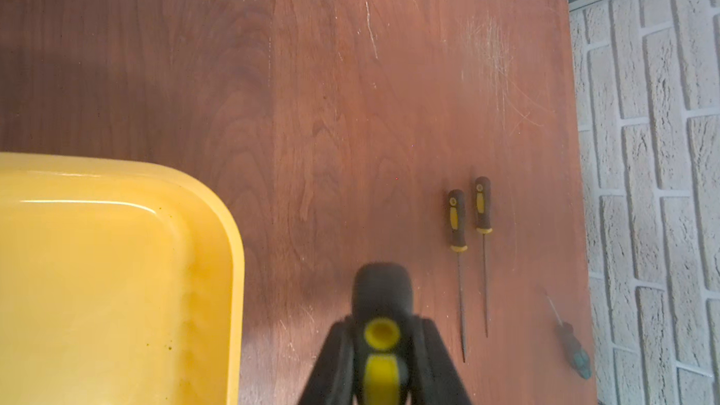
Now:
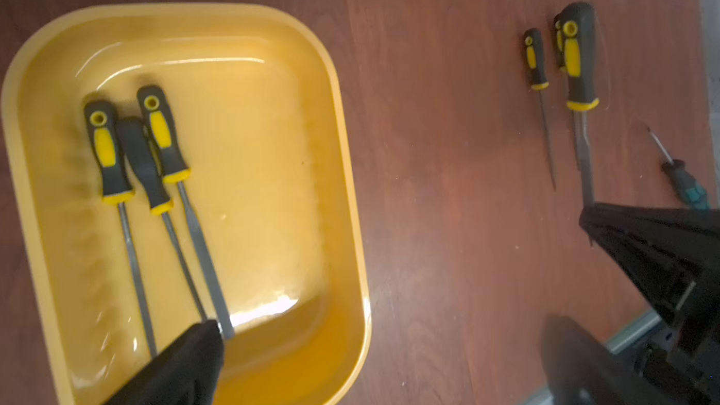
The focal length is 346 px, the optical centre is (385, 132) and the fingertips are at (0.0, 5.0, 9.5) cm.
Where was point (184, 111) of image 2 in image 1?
out of view
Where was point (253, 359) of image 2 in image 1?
out of view
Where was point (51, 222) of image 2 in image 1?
out of view
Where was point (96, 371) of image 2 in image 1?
out of view
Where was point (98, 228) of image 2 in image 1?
out of view
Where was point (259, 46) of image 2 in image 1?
[145, 193]
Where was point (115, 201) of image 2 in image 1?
out of view
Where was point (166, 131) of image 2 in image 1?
out of view
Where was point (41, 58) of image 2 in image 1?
out of view
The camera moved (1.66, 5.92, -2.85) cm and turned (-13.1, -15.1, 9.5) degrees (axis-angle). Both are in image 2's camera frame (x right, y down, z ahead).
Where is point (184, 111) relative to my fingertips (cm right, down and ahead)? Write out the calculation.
In image 1: out of view, so can't triangulate
Depth by eye ≈ 24.8 cm
Right of the camera = (x − centre x) × depth / focal length = (184 − 385) × 24.8 / 346 = -14.4 cm
Down from the camera = (y − centre y) × depth / focal length = (111 − 132) × 24.8 / 346 = -1.5 cm
From the fingertips = (right, down, depth) − fingertips = (-14.4, -1.5, 24.8) − (0.0, 5.0, 9.5) = (-14.4, -6.5, 15.3) cm
If I closed now, would that point be between the fingertips? no
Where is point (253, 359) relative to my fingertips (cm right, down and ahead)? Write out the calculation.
In image 1: out of view, so can't triangulate
Depth by eye ≈ 25.7 cm
Right of the camera ≈ -9.8 cm
Down from the camera ≈ 15.8 cm
From the fingertips = (right, down, depth) − fingertips = (-9.8, 15.8, 25.7) − (0.0, 5.0, 9.5) = (-9.8, 10.8, 16.2) cm
If I closed now, would that point be between the fingertips? no
